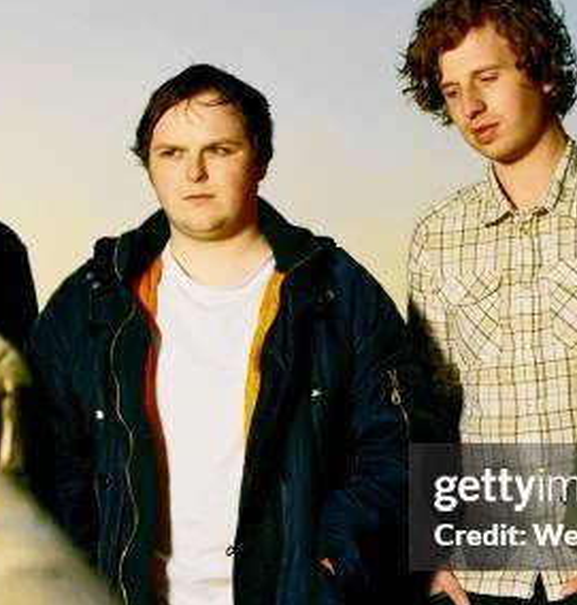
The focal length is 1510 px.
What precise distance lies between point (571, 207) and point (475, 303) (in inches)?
10.7

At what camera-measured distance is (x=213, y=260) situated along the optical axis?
2.88 metres

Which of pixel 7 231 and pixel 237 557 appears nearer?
pixel 237 557

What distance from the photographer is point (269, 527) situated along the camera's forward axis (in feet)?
8.79

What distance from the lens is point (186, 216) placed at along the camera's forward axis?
2.84 meters

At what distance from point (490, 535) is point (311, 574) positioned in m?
0.49

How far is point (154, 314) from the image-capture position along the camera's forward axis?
286 cm

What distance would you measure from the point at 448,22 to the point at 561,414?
2.80 ft

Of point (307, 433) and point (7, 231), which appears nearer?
point (307, 433)

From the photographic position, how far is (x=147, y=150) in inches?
116

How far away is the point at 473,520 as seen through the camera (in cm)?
299

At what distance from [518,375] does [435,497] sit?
0.29 m

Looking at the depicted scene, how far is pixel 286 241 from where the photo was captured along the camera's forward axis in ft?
9.37

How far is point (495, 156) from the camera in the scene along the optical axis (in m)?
3.07

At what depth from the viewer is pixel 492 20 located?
310 cm

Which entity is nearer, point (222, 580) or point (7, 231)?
point (222, 580)

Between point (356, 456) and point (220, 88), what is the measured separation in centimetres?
75

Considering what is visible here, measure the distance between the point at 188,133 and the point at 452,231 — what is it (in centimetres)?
63

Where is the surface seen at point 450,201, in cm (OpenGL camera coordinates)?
(35, 22, -321)

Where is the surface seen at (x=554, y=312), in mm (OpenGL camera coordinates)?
(526, -19, -2968)

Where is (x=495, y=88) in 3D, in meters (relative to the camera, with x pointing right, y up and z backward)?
(0.42, 0.43, -3.05)
